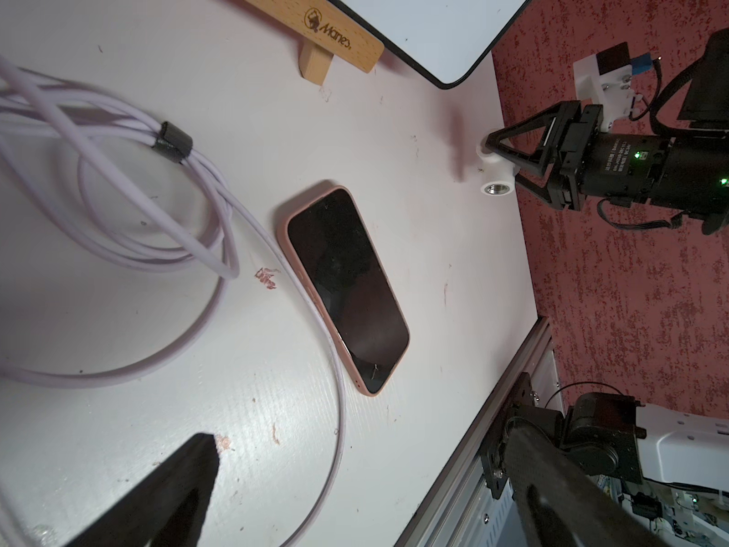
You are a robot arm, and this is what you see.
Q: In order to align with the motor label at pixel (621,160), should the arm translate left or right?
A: Right
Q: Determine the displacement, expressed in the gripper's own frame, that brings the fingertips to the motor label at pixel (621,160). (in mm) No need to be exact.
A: Right by 242 mm, up by 45 mm, forward by 236 mm
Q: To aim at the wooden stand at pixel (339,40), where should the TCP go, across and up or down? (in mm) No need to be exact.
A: Left by 15 mm, up by 122 mm
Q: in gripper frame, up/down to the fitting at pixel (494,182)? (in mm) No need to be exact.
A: Up by 7 mm
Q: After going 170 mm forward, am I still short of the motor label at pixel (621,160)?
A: Yep
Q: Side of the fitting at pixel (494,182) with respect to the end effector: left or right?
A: Right
